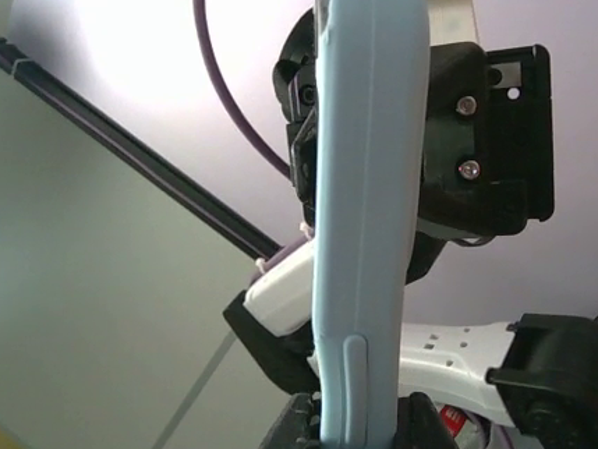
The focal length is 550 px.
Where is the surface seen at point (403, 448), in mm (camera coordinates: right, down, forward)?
(14, 30, 73)

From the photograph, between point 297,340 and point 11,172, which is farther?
point 11,172

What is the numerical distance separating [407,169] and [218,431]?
115.5 cm

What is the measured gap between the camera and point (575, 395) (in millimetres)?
328

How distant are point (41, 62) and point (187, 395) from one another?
2.175 feet

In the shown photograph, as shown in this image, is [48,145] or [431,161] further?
[48,145]

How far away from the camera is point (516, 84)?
19.2 cm

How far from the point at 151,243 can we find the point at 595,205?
0.734 metres

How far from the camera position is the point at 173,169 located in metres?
0.833

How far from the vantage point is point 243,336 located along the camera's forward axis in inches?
20.48

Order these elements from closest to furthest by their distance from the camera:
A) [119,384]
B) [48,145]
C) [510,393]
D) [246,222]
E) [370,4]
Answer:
[370,4] < [510,393] < [246,222] < [48,145] < [119,384]

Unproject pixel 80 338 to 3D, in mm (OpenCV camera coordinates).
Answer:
(-453, 237, 1180)

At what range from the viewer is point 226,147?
2.568 ft

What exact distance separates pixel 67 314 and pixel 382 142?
122.3 centimetres

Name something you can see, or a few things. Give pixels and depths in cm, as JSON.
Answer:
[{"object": "case", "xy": [361, 246], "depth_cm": 6.6}]

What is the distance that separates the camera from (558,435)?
0.346 meters

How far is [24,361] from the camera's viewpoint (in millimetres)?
1283

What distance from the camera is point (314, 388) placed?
0.514 metres
